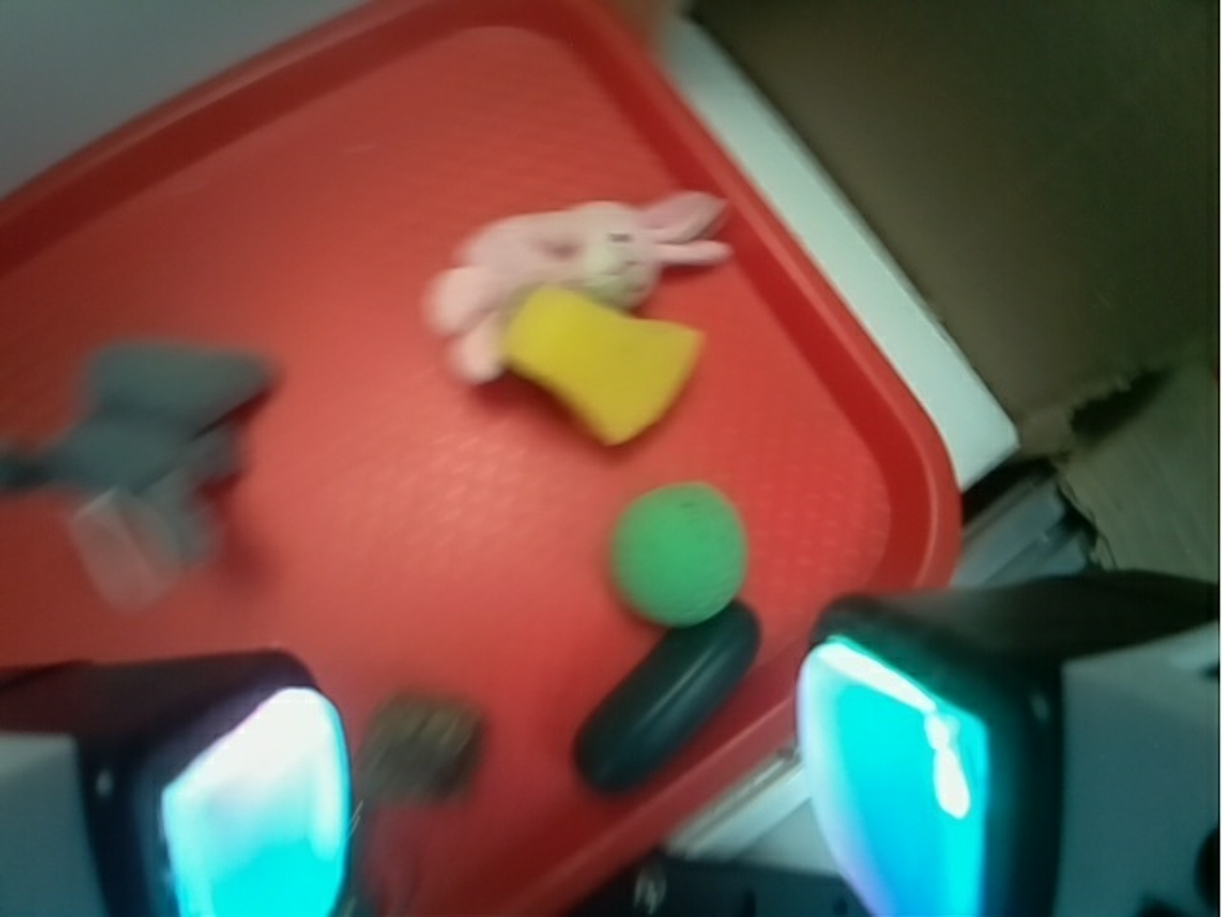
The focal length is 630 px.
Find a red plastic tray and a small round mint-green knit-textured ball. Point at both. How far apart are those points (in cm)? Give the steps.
Red plastic tray: pixel (417, 520), depth ~ 21.6 cm
Small round mint-green knit-textured ball: pixel (676, 543), depth ~ 18.6 cm
Offset in the image plane ~ 8.4 cm
Depth offset = 21.6 - 18.6 = 3.0 cm
Straight-line distance = sqrt(offset in the image plane**2 + depth offset**2) = sqrt(8.4**2 + 3.0**2) = 8.9 cm
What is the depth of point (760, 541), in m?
0.222
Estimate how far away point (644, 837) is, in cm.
18.6
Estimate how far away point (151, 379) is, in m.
0.200
